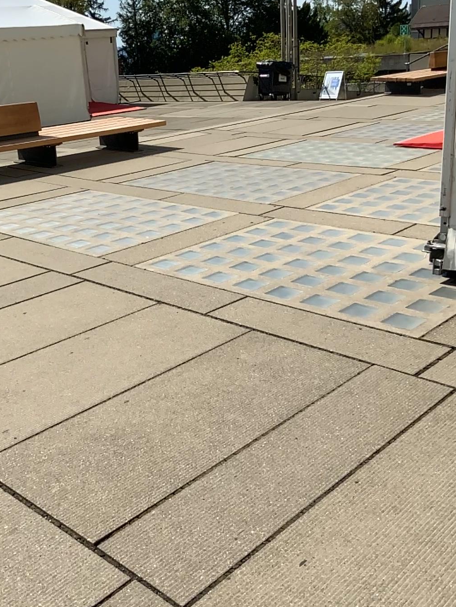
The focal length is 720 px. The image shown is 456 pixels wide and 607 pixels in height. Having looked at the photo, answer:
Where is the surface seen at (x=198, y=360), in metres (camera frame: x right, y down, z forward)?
(-0.15, 0.29, 3.63)

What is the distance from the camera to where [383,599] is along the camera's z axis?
2052 millimetres

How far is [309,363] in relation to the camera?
356 cm

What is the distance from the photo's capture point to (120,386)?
3.36 metres

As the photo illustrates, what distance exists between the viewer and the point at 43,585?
6.96 feet

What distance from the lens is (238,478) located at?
2622 mm

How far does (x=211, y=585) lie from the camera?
2.10 metres

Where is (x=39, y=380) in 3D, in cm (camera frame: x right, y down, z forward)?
(-91, 37, 345)

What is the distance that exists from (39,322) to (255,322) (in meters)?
1.27

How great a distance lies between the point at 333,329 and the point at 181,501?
174 cm

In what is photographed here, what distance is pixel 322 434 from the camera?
291cm

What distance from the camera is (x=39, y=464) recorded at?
2740 millimetres

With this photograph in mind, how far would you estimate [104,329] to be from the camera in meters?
4.05

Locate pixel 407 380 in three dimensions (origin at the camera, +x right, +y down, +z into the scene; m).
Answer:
(0.82, 0.35, 3.34)
